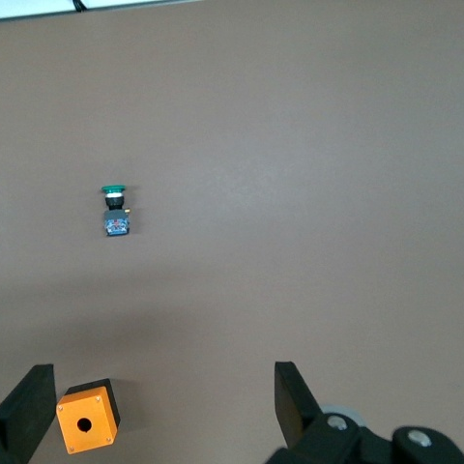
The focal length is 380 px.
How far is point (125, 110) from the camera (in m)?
0.604
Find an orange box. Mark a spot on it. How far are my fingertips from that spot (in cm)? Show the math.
Where the fingertips would meet: pixel (165, 369), depth ≈ 16.4 cm
Orange box: pixel (87, 413), depth ≈ 56.1 cm
Ahead = object depth − fingertip depth = 56.1 − 16.4 = 39.7 cm
Right of the fingertips ≈ -14.4 cm
Down from the fingertips ≈ 21.2 cm
Distance = √(ahead² + right² + down²) = √(39.7² + (-14.4)² + 21.2²) = 47.3 cm
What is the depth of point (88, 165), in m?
0.608
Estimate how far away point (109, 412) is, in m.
0.581
